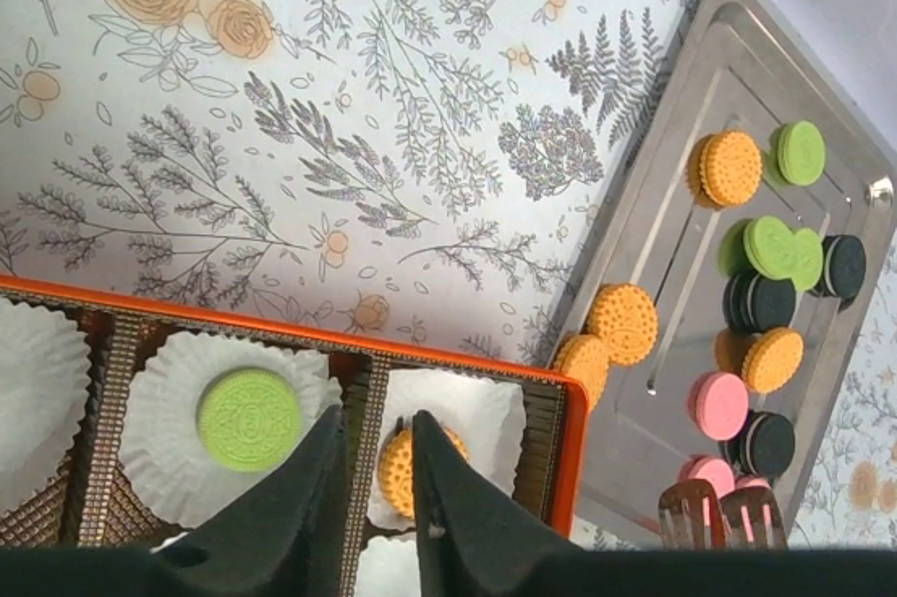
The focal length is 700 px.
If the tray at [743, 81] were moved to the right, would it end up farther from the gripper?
yes

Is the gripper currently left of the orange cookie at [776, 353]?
yes

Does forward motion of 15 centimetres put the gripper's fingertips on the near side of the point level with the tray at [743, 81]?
yes

